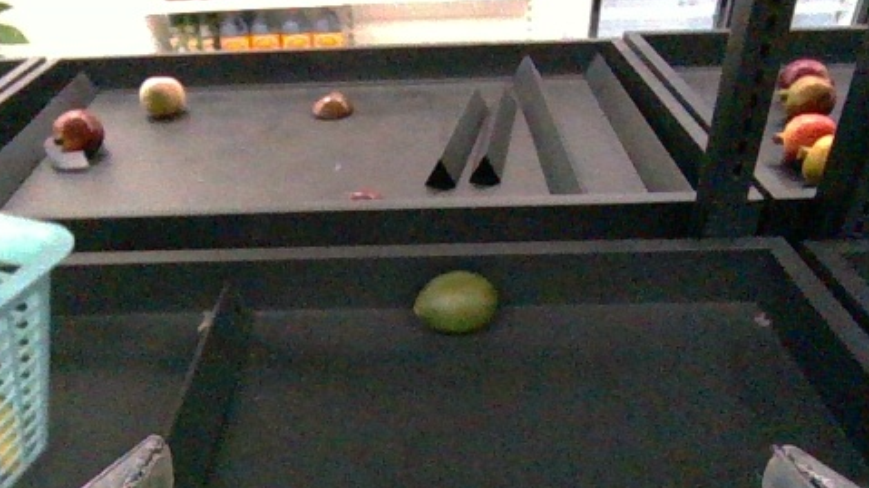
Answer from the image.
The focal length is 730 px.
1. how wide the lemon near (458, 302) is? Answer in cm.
About 8.8 cm, judging by the image.
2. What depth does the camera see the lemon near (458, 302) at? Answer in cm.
It's roughly 77.7 cm from the lens.
